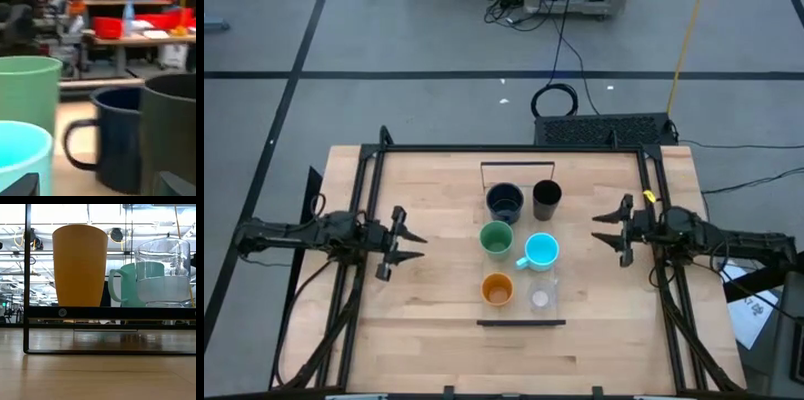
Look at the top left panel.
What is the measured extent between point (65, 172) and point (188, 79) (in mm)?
176

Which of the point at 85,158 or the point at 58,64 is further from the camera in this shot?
the point at 85,158

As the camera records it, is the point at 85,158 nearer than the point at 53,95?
No

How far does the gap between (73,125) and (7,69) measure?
98 millimetres

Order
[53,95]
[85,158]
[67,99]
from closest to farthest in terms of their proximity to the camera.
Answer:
[53,95] < [85,158] < [67,99]

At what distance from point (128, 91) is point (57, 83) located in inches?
3.80

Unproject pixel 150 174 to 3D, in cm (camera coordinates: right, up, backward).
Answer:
(3.6, -5.4, -23.1)

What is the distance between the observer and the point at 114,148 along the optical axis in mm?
318

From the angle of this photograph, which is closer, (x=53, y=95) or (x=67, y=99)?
(x=53, y=95)

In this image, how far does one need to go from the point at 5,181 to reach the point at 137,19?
265.4 centimetres

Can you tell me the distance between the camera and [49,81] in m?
0.308

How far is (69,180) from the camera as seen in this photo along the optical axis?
0.351 metres

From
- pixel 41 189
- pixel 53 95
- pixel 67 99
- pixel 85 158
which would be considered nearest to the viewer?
pixel 41 189

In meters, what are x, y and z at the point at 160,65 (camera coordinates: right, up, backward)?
(0.886, 0.462, -4.996)

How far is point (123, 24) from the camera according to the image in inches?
97.23

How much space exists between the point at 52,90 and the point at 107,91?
0.078 metres

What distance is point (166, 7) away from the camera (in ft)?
15.340

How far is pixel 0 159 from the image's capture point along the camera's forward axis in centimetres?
26.2

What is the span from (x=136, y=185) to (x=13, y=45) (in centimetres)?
32.0

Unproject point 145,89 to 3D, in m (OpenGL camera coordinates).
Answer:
(0.030, 0.005, -0.221)

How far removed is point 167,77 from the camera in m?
0.259

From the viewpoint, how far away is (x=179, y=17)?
277.6 centimetres

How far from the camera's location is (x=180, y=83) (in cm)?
26.2
